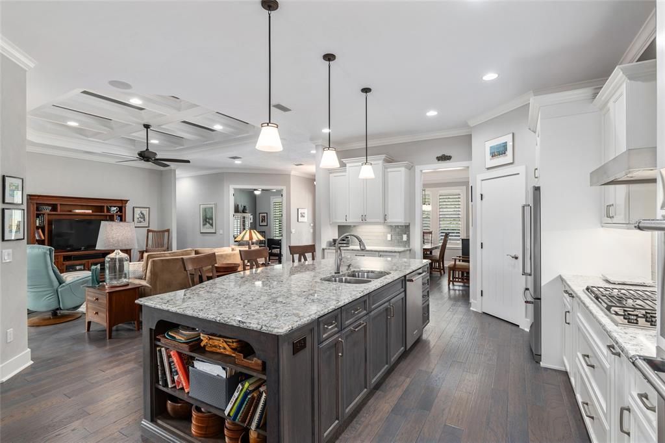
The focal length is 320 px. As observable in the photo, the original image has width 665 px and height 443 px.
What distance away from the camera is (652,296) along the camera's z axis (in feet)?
6.55

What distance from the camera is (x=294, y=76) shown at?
3330mm

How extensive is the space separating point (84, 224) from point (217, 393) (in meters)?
7.48

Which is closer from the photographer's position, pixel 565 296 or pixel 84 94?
pixel 565 296

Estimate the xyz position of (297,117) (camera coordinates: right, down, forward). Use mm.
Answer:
(-516, -1540, 4711)

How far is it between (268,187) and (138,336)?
6.43 metres

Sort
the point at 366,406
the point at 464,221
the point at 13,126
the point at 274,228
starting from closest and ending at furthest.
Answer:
the point at 366,406
the point at 13,126
the point at 464,221
the point at 274,228

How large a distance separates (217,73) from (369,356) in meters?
3.07

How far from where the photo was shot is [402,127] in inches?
204

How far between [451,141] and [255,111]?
320 cm

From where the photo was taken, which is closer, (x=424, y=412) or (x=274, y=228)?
(x=424, y=412)

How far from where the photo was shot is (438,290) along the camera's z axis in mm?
6160

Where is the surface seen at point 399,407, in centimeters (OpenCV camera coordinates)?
(49, 136, 231)

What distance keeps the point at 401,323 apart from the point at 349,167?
352 centimetres

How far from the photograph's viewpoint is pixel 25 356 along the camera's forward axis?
9.79ft

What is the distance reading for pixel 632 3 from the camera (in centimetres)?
221

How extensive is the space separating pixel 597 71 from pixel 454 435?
369 centimetres

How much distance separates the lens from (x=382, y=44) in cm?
275

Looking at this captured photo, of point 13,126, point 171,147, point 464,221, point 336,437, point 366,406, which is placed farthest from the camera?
point 464,221

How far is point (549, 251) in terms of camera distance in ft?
9.71

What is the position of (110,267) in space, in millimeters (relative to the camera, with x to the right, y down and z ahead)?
(-2759, 568, 3932)

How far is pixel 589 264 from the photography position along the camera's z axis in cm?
281

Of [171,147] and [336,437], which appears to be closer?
[336,437]
